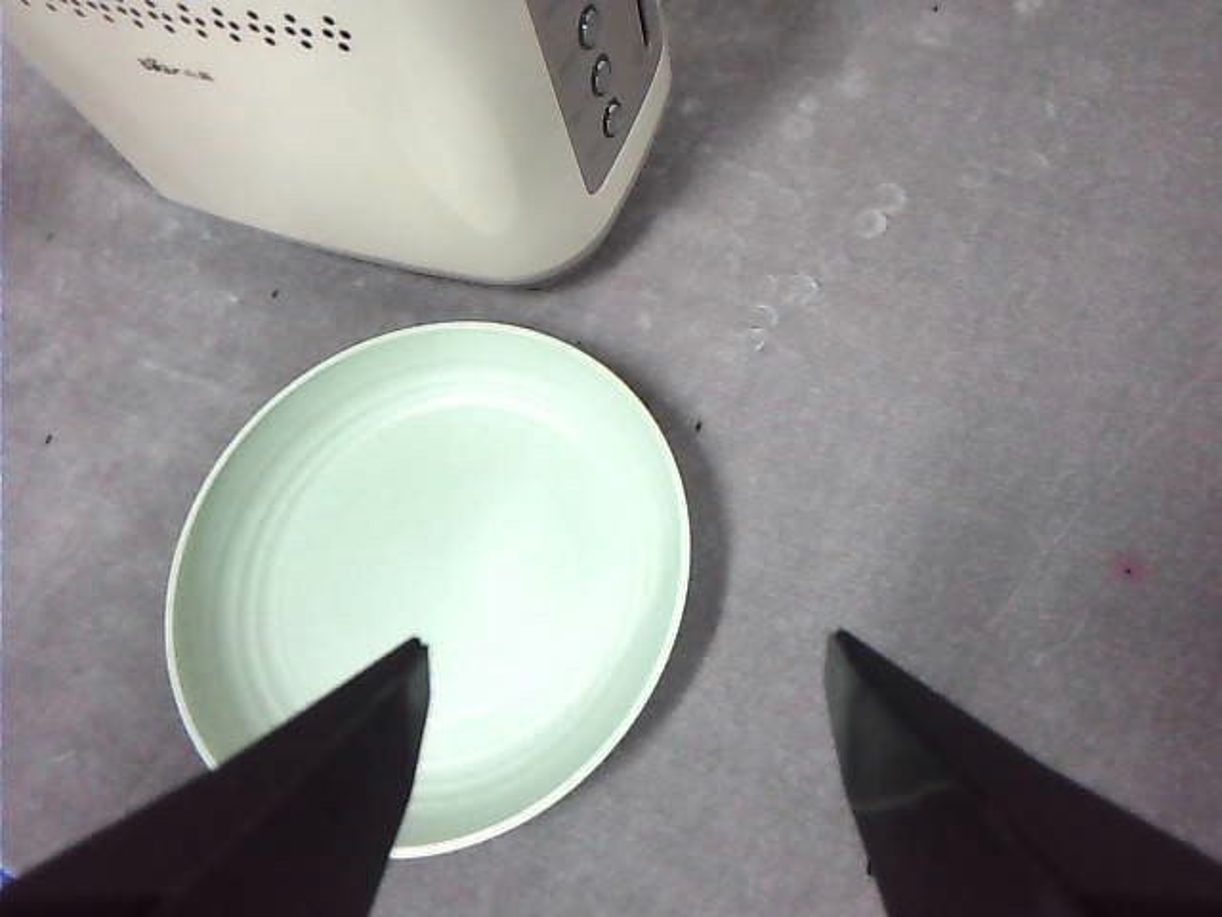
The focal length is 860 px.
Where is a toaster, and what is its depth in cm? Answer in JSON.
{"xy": [455, 138], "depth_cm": 28.8}
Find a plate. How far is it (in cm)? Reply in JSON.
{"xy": [461, 488], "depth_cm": 35.1}
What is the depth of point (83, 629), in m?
0.36
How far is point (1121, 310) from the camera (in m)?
0.34
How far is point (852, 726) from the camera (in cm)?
10.8
